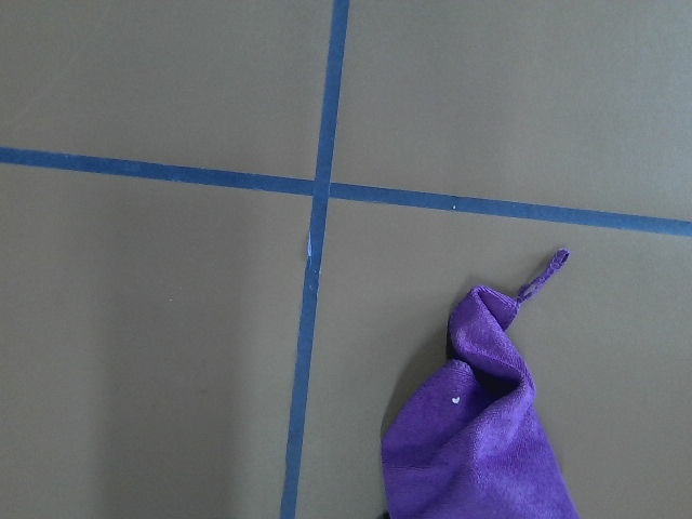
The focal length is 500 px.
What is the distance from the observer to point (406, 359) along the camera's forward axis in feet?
1.088

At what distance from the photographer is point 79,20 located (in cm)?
30.9

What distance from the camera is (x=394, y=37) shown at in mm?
320

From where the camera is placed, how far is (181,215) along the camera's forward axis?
318mm

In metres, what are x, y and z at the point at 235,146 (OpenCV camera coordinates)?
(-0.071, -0.071, 0.318)

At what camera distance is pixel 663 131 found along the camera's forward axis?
33.3 centimetres

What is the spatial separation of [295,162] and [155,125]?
0.091 meters

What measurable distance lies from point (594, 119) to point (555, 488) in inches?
9.38

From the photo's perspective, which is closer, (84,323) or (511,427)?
(511,427)

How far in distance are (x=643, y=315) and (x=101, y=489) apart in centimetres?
37.8

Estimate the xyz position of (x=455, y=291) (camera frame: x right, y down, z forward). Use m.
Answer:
(0.072, 0.022, 0.331)

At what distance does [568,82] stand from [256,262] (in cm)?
23.5

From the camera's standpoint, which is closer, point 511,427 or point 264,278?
point 511,427

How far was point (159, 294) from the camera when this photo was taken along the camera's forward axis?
32.0cm

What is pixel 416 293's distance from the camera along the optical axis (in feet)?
1.081

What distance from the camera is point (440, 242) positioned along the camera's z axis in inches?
12.93

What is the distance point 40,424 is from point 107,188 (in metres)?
0.157

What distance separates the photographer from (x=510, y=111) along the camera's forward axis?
1.071 ft

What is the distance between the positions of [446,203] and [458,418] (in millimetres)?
134

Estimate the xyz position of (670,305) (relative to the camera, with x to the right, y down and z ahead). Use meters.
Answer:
(0.220, 0.032, 0.339)
